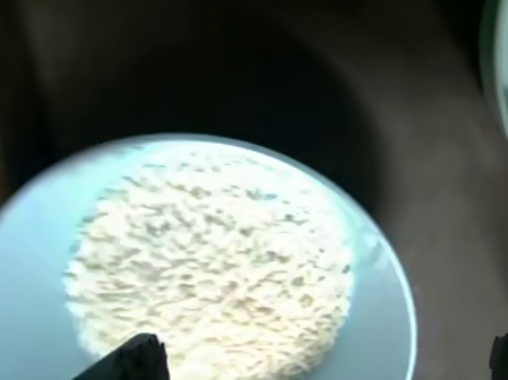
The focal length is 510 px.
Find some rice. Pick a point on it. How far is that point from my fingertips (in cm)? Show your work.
Where the fingertips would meet: pixel (320, 360), depth ~ 9.5 cm
Rice: pixel (212, 262), depth ~ 17.2 cm
Forward = object depth - fingertip depth = 17.2 - 9.5 = 7.7 cm
Right of the fingertips ~ -3.7 cm
Down from the fingertips ~ -0.6 cm
Straight-line distance = sqrt(forward**2 + right**2 + down**2) = sqrt(7.7**2 + (-3.7)**2 + (-0.6)**2) = 8.6 cm
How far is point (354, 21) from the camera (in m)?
0.160
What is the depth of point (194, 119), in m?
0.166
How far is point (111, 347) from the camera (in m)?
0.171
